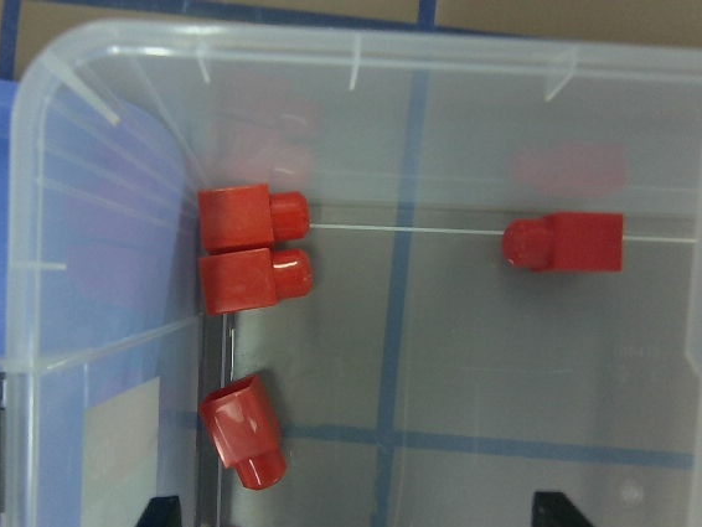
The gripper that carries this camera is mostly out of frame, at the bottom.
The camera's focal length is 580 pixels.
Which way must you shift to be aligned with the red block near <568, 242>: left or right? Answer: right
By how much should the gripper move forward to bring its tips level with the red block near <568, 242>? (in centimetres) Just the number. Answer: 15.1
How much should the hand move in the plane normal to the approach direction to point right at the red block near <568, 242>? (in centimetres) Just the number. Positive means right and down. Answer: 12.3, -7.1
